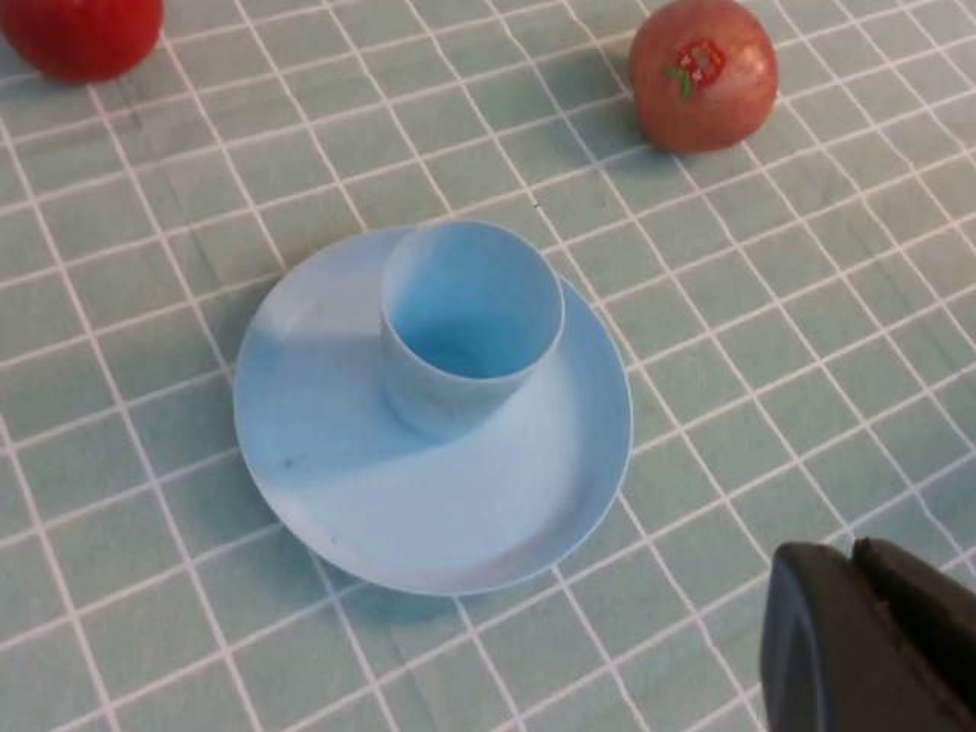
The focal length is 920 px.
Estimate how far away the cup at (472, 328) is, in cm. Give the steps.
Actual size ≈ 9.3 cm
Edges: (472, 221), (472, 427)
Apparent size = 427 - 221 = 206 px
Distance from the camera = focal length · actual size / apparent size = 920 · 9.3 / 206 = 41.5 cm
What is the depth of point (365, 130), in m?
0.510
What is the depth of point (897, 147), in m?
0.586
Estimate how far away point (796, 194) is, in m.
0.553
